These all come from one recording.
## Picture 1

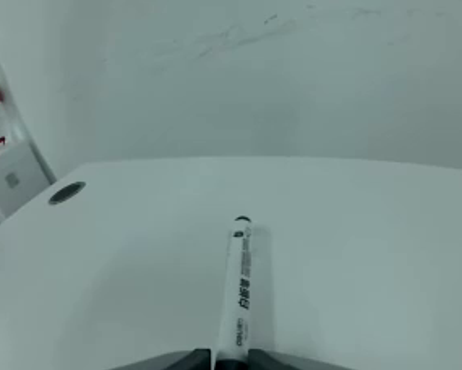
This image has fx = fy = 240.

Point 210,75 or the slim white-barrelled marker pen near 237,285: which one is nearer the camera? The slim white-barrelled marker pen near 237,285.
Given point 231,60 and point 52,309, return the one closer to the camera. Point 52,309.
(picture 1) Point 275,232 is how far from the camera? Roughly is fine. Around 18 cm.
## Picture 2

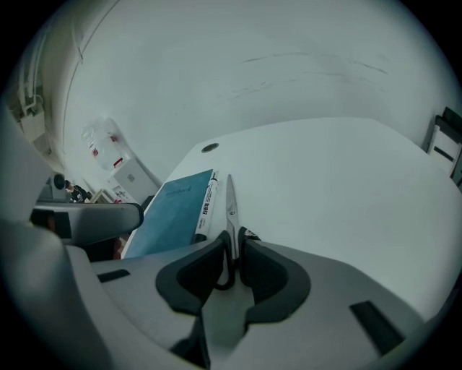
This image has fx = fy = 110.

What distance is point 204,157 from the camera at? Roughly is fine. Around 34 cm.
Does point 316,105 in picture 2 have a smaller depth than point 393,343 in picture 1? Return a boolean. False
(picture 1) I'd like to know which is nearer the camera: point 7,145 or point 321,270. Point 321,270.
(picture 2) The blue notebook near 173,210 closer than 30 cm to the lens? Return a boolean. True
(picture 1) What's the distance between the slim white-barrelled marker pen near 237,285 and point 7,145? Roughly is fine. Around 134 cm.
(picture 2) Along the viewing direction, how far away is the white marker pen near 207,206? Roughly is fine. Around 16 cm.
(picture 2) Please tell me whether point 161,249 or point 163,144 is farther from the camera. Point 163,144.
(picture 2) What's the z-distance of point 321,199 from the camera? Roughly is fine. Around 12 cm.
